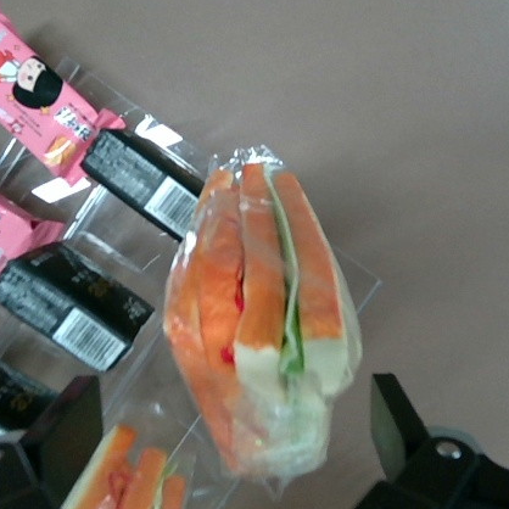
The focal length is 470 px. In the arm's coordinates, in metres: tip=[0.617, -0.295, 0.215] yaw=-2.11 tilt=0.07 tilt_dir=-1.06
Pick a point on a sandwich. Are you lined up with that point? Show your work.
Sandwich: pixel (262, 320)
Where the gripper would land: (240, 379)
Error right in the picture ≈ 0.008 m
Error up in the picture ≈ 0.024 m
Picture right, in the arm's axes = (cos(yaw), sin(yaw)) = (cos(-2.11), sin(-2.11)) = (-0.513, -0.858)
Picture up, in the arm's axes = (-sin(yaw), cos(yaw)) = (0.858, -0.513)
Move = error right * picture right + error up * picture up = 0.008 * (-0.513, -0.858) + 0.024 * (0.858, -0.513) = (0.016, -0.019) m
New position = tip + move = (0.617, -0.295) + (0.016, -0.019) = (0.633, -0.314) m
Distance to move = sqrt(0.016^2 + (-0.019)^2) = 0.025 m
Lined up (within 0.02 m)? 0.025 >= 0.02, so no
